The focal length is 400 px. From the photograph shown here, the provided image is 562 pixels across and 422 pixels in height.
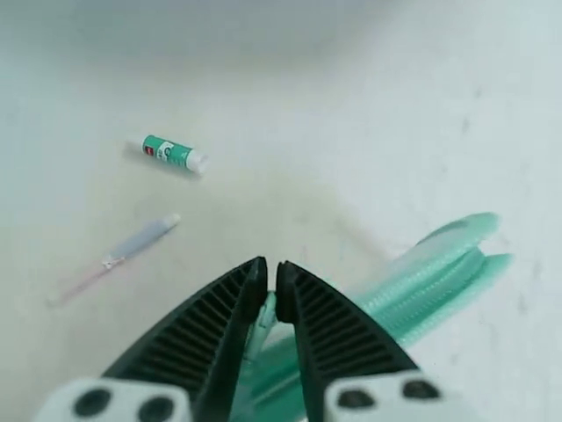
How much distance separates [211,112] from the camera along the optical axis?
1.221ft

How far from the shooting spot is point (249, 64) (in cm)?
37.3

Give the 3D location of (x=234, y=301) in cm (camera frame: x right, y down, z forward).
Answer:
(-1.2, 2.8, 11.5)

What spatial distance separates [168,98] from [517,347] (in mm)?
357

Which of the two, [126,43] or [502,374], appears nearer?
[502,374]

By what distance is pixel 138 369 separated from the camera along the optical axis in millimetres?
87

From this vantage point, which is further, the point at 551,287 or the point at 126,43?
the point at 126,43

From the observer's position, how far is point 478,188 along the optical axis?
0.311 metres

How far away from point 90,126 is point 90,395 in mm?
370

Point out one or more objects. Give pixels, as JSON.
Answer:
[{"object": "pouch", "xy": [421, 281]}]

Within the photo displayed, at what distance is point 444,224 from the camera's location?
311mm

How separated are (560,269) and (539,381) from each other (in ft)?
0.264

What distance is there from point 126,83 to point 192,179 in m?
0.125

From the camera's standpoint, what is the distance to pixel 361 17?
1.173 ft

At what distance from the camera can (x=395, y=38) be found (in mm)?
347

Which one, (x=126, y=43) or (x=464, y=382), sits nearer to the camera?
(x=464, y=382)

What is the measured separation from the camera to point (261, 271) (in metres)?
0.134

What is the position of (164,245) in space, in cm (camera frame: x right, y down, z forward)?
(-9.9, 3.6, 35.5)
